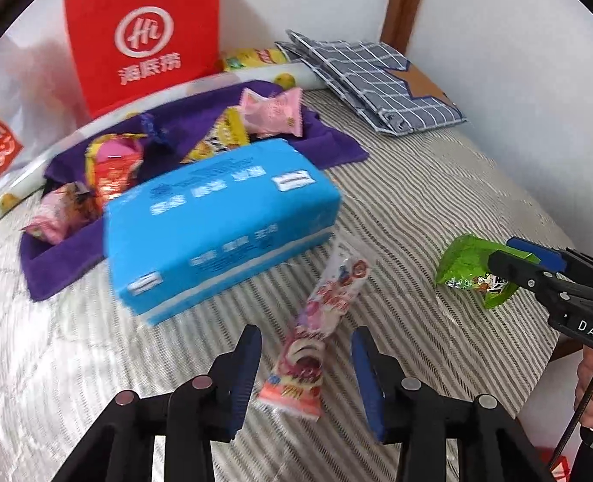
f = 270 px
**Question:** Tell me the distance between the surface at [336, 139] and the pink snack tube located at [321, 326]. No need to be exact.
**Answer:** 0.20m

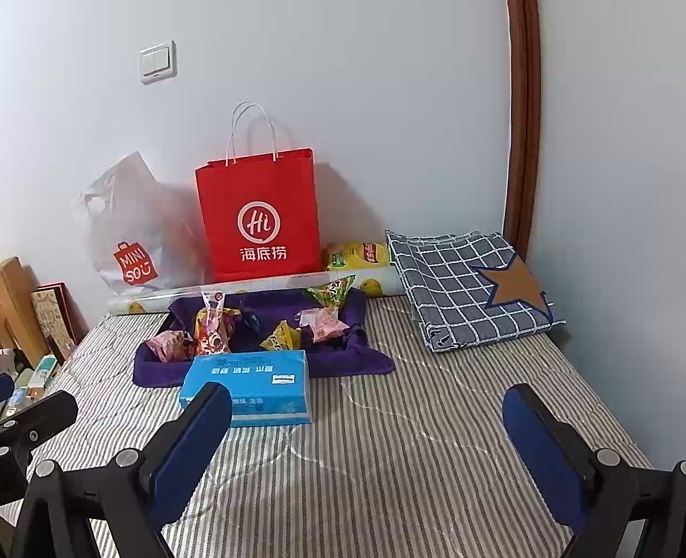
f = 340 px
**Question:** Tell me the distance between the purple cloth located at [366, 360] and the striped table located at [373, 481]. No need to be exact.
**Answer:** 0.18m

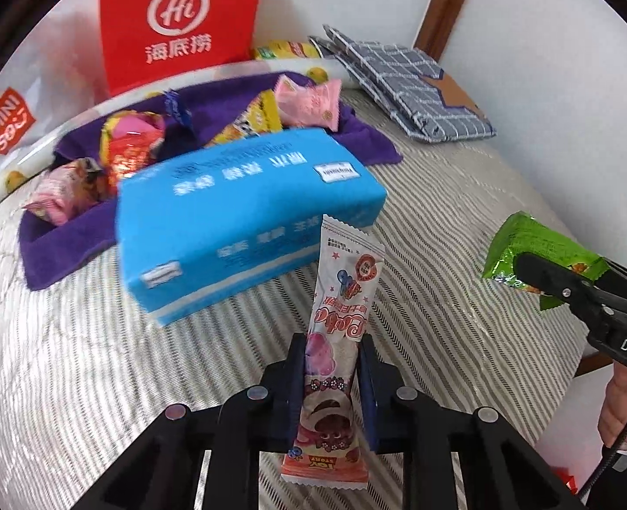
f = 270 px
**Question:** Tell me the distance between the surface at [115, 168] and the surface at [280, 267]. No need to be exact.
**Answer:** 0.16m

